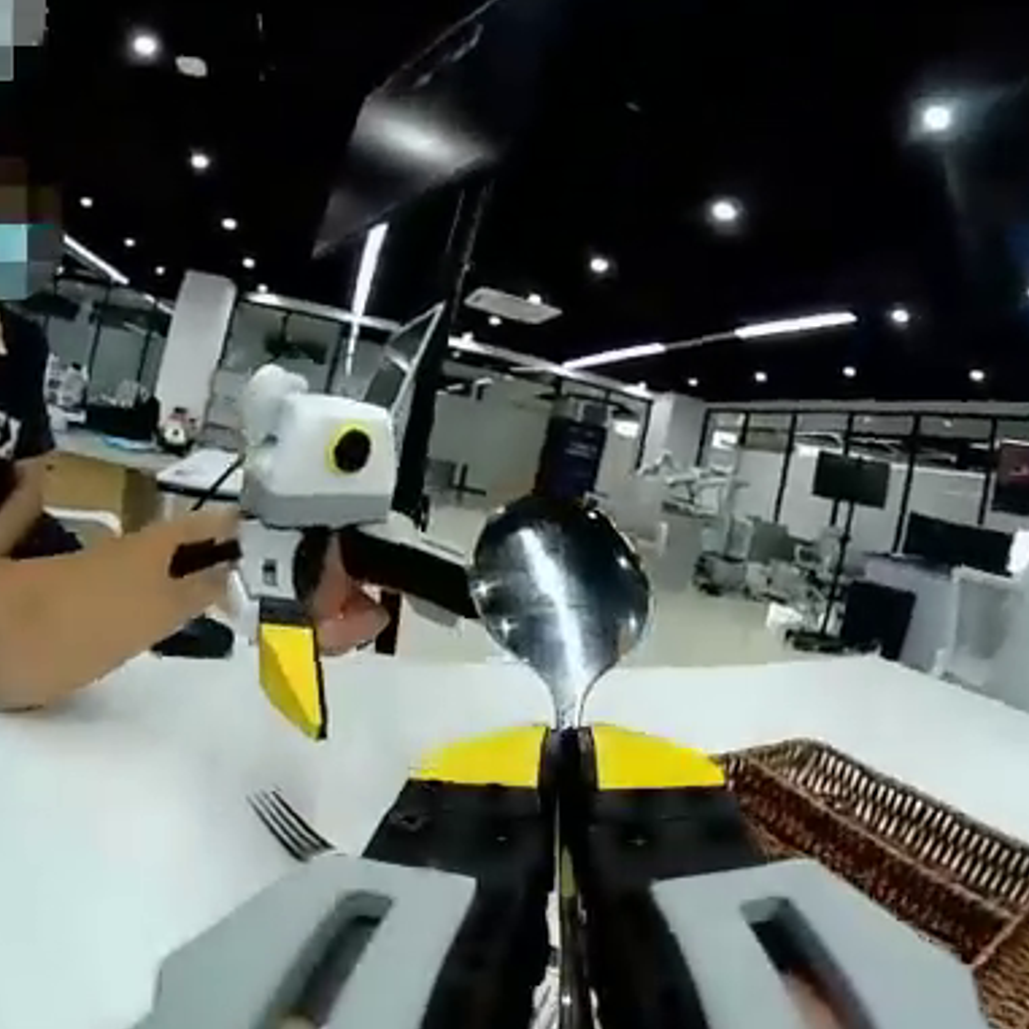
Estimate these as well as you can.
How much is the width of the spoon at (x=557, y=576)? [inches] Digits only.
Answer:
1.6
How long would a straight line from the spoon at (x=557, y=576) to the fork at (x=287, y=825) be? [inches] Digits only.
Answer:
10.2
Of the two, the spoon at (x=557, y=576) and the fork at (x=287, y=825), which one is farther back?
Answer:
fork
